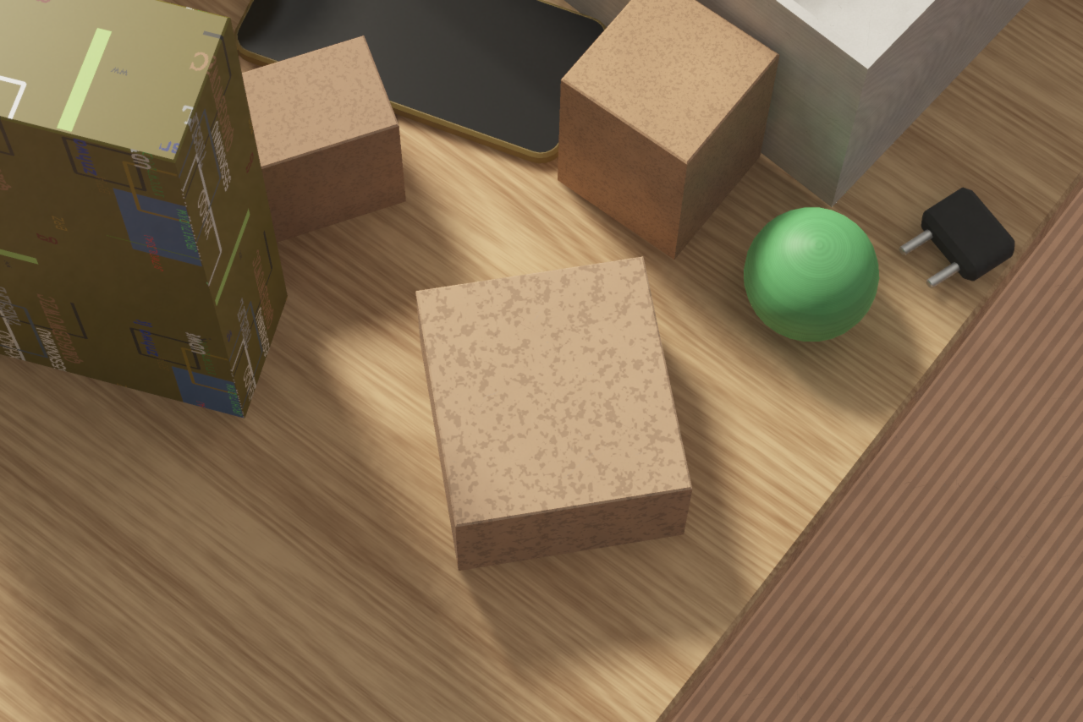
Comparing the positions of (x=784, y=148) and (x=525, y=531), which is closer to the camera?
(x=525, y=531)

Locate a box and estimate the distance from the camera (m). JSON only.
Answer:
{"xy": [325, 138], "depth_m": 1.001}

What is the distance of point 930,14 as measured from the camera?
981 mm

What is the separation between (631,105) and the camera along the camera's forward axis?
38.83 inches

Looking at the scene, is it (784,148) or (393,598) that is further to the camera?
(784,148)

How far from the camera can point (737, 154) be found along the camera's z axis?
1.04 m

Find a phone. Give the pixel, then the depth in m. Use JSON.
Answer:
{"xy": [444, 59], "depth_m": 1.087}

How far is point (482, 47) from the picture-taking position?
3.576 feet

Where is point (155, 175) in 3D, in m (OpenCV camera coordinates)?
(-0.132, -0.063, 0.829)

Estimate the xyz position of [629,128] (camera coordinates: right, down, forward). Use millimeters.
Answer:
(35, -94, 986)

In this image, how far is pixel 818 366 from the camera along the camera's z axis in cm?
103.9

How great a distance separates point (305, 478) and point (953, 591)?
101.5cm

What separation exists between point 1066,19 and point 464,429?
0.36 m

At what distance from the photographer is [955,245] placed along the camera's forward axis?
1.05m

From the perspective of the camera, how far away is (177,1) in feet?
3.63

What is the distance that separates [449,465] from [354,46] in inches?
7.39

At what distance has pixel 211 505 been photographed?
1011mm

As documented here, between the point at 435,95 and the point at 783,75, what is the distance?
163 millimetres
